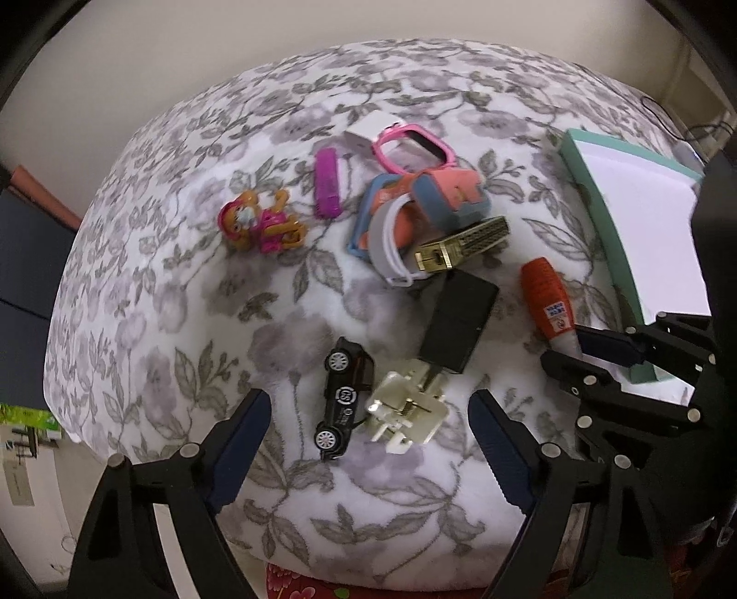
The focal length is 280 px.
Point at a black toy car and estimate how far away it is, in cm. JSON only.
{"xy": [343, 396], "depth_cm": 14.5}
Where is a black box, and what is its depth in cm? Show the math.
Position in the image: (463, 323)
Endpoints: (432, 312), (482, 332)
Apparent size = sqrt((482 - 432)^2 + (332 - 312)^2) = 54 px
Physical size: about 2.8 cm
Distance from the camera = focal length * physical size / apparent size = 280 * 2.8 / 54 = 14.5 cm
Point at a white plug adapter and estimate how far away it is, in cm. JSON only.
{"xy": [405, 410], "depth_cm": 12.6}
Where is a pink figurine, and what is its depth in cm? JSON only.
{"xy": [260, 224], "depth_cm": 19.0}
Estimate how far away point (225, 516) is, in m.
0.158
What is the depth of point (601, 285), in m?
0.160
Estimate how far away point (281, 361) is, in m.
0.187
